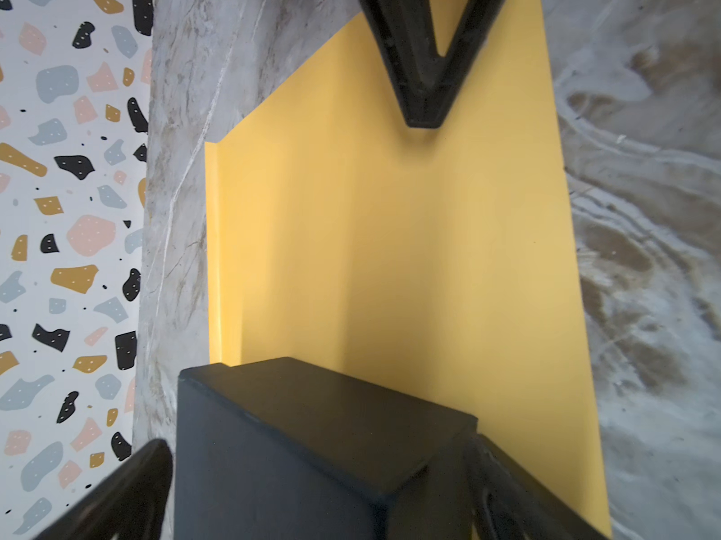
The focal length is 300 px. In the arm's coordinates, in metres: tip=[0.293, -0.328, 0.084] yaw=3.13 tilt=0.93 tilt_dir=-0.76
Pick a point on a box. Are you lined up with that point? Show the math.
Box: pixel (312, 420)
Going straight down, the gripper lands at: (318, 452)
Offset right in the image ≈ -0.012 m
Offset up in the image ≈ 0.004 m
Image right, in the arm's axes = (cos(yaw), sin(yaw)) = (cos(3.13), sin(3.13)) = (-1.000, 0.012)
Image up, in the arm's axes = (-sin(yaw), cos(yaw)) = (-0.012, -1.000)
Move = offset right · image right + offset up · image up = -0.012 · (-1.000, 0.012) + 0.004 · (-0.012, -1.000) = (0.012, -0.004) m
Goal = tip + move = (0.293, -0.328) + (0.012, -0.004) = (0.305, -0.332) m
Distance to move = √(0.012² + (-0.004)²) = 0.013 m
Lined up (within 0.02 m)? 0.013 < 0.02, so yes
